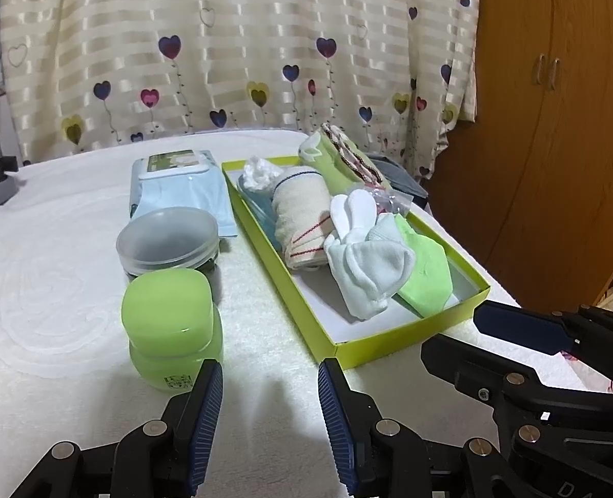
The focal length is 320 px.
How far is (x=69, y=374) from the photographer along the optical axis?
151 millimetres

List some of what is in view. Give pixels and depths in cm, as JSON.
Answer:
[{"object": "lime-green jar", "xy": [168, 326], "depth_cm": 13.2}]

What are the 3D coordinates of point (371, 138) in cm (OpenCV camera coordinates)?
(21.5, -35.7, 96.3)

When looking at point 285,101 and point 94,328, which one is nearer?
point 94,328

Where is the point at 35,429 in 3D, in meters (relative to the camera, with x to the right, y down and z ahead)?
(-0.162, 0.105, 0.113)

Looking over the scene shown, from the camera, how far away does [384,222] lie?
0.677ft

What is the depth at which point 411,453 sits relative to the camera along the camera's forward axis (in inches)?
2.47

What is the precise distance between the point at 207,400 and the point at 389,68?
1.016 meters

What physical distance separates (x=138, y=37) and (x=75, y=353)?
72.1 cm

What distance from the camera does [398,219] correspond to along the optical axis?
0.264 m

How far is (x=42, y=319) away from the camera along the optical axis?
0.181 m

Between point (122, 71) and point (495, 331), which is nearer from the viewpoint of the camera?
point (495, 331)

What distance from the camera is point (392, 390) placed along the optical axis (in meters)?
0.180

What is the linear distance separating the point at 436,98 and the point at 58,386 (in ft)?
3.576

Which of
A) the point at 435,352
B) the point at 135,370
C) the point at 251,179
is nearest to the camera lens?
the point at 435,352

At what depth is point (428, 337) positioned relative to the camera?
0.214m

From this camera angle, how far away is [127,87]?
22.82 inches

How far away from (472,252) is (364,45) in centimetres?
75.9
